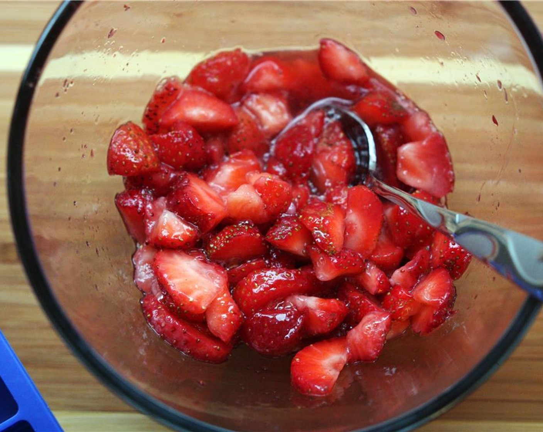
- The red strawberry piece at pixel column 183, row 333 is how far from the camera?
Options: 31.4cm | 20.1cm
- 31.4cm
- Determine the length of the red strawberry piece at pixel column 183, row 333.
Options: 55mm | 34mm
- 34mm
